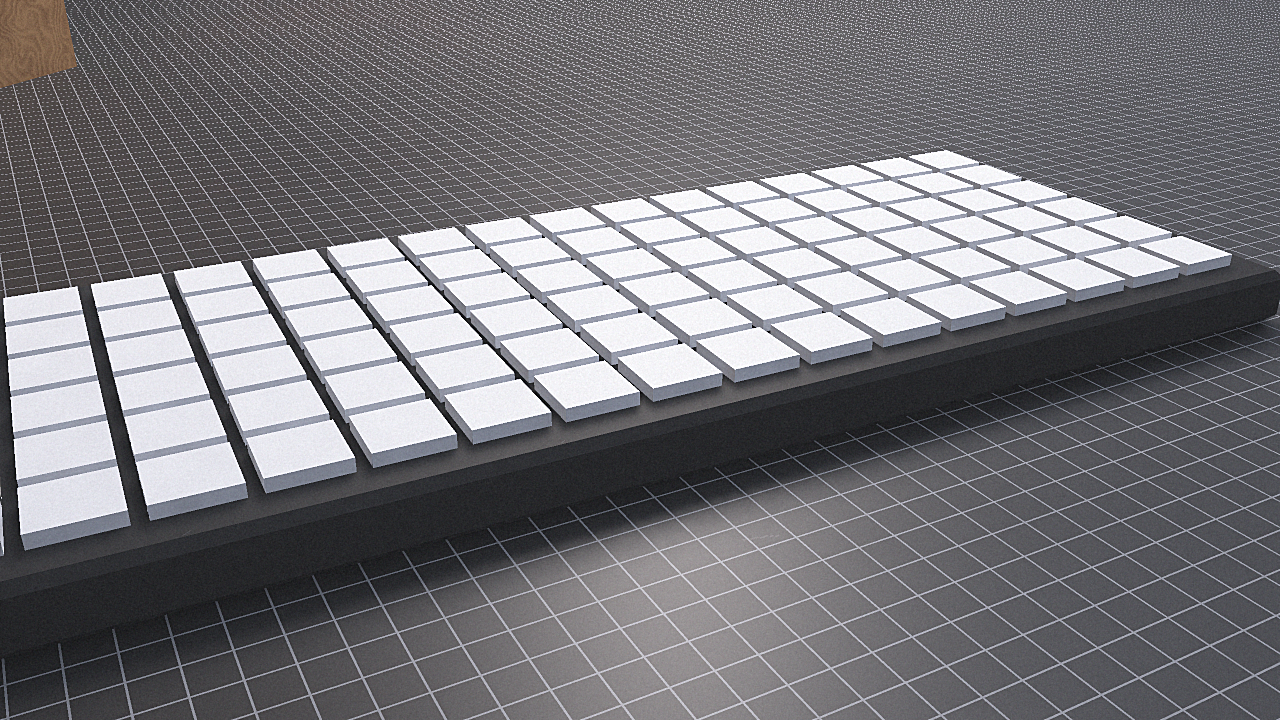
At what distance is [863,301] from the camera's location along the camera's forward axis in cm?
28.0

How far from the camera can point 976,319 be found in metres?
0.27

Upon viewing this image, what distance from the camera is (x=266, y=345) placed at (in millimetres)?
257

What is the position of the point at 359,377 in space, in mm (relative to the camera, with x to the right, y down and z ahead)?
(-57, 4, 241)

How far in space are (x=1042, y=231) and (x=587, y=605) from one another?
0.19m

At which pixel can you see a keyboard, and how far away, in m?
(537, 369), 0.245 m

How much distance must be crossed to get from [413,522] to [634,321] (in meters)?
0.08

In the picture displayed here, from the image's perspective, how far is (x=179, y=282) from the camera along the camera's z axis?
0.29 meters

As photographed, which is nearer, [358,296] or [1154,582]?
[1154,582]

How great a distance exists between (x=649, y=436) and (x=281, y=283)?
4.38 inches

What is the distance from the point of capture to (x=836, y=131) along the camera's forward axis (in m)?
0.48

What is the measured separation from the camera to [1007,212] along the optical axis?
0.34 metres

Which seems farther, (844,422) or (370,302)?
(370,302)

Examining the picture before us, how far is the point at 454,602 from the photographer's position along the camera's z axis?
20.2cm

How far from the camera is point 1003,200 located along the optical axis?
0.35m

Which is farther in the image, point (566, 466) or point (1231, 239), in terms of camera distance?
point (1231, 239)

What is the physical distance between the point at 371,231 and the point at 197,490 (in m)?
0.18

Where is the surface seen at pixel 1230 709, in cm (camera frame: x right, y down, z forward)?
(8.8, 5.2, 17.8)
